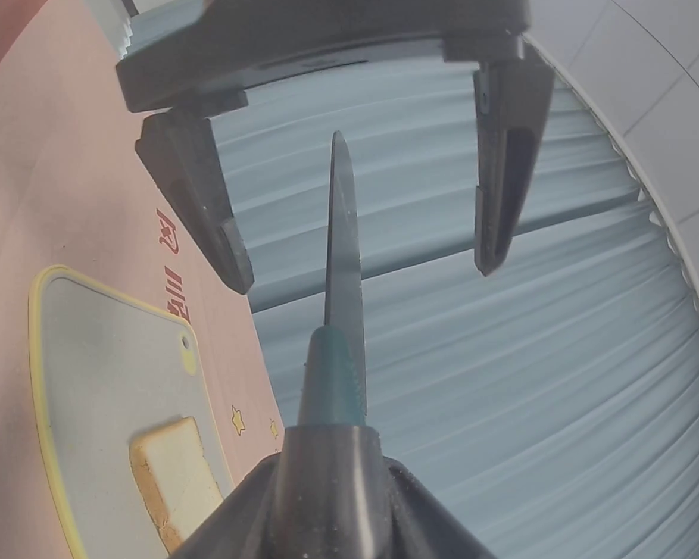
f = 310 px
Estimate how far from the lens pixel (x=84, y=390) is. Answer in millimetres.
133 millimetres

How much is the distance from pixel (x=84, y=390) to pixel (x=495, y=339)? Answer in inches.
49 inches

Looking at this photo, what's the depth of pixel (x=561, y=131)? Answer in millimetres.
1475 millimetres

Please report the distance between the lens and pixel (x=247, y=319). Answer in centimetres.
58 centimetres

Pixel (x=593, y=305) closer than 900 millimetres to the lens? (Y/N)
N

